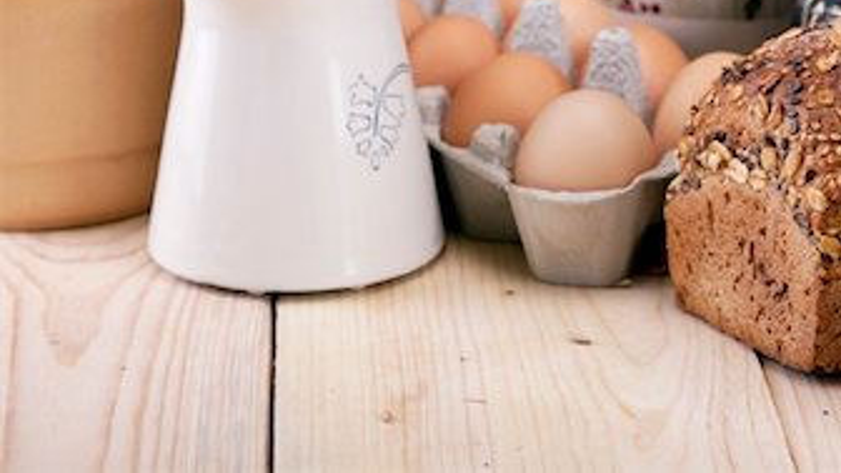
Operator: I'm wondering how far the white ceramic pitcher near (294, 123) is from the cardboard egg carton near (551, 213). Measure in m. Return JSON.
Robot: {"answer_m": 0.089}
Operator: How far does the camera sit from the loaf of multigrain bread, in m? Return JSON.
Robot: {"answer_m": 1.121}
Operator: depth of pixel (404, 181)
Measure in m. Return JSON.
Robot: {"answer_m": 1.203}
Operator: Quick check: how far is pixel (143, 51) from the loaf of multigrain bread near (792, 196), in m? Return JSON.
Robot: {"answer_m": 0.254}
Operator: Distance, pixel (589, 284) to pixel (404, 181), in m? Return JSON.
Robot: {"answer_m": 0.071}
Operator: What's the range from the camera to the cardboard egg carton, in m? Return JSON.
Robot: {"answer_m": 1.183}
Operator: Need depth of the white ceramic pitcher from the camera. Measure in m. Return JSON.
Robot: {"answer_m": 1.179}
